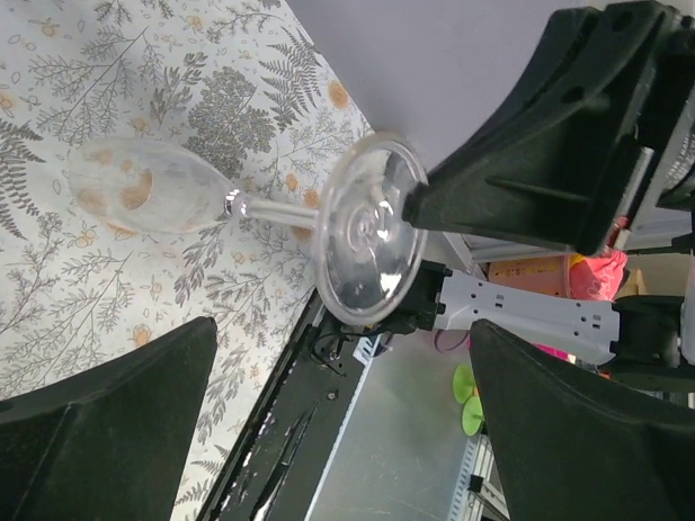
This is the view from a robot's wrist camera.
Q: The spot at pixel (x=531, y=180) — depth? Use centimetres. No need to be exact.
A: 19cm.
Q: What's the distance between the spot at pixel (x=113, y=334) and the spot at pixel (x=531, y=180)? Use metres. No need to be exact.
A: 0.37m.
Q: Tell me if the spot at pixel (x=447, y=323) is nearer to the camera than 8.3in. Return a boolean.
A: False
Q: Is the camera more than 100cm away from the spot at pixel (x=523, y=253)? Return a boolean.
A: False
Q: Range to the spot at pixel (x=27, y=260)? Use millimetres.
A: 350mm.
